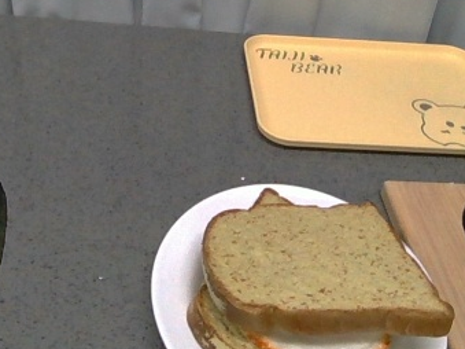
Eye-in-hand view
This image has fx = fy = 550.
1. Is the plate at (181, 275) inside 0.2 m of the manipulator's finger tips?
No
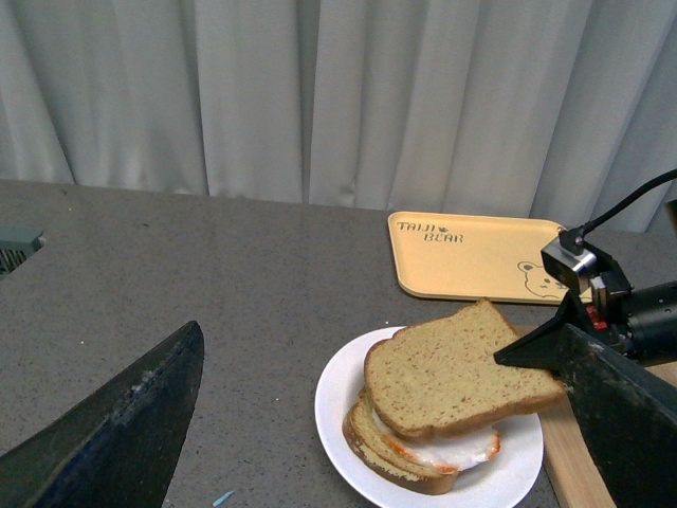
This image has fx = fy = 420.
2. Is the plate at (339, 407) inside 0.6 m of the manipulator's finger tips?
Yes
